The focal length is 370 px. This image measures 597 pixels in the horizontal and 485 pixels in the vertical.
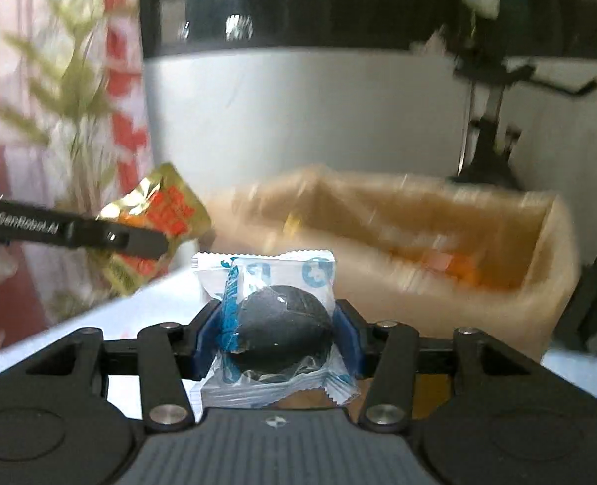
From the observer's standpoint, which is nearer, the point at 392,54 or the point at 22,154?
the point at 22,154

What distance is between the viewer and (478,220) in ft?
1.12

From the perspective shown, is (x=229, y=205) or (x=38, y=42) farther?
(x=38, y=42)

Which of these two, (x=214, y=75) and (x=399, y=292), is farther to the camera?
(x=214, y=75)

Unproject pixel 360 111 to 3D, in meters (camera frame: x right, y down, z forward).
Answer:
(0.239, -0.493, 1.330)

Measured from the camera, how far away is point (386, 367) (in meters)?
0.08

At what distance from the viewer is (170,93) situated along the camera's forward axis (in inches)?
43.77

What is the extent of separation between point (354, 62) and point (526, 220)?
1.16 meters

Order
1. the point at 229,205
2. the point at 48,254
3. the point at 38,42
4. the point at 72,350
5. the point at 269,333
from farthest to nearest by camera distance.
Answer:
the point at 48,254
the point at 38,42
the point at 229,205
the point at 269,333
the point at 72,350

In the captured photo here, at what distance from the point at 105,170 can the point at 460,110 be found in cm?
141.0

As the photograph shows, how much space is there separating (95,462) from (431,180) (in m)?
1.60

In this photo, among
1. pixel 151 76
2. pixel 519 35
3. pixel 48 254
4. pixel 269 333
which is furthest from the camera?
pixel 519 35

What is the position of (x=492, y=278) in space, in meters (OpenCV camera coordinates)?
(0.199, 0.039, 0.342)

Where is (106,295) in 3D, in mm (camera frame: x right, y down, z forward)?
(-458, 134, 798)

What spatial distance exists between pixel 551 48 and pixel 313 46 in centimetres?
96.9

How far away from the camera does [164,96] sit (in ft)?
3.64

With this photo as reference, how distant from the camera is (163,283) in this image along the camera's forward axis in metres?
0.67

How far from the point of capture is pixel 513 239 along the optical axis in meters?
0.32

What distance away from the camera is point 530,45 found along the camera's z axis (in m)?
1.14

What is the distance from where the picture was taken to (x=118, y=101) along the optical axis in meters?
0.74

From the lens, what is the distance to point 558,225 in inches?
9.35

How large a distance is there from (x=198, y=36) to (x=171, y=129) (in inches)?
15.54

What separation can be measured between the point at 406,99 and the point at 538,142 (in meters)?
0.56
